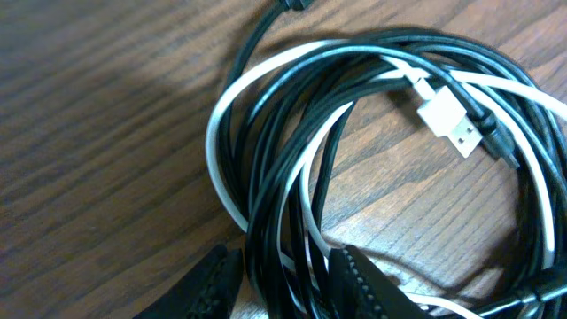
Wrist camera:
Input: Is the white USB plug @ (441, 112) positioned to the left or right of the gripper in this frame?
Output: Right.
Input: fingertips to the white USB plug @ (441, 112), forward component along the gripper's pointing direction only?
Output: Roughly 3.3 cm.
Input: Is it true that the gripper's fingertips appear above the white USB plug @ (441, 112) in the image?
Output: No.
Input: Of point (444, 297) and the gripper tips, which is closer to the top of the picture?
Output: The gripper tips.
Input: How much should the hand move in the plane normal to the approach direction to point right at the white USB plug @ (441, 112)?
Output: Right: 5.9 cm and up: 4.1 cm.
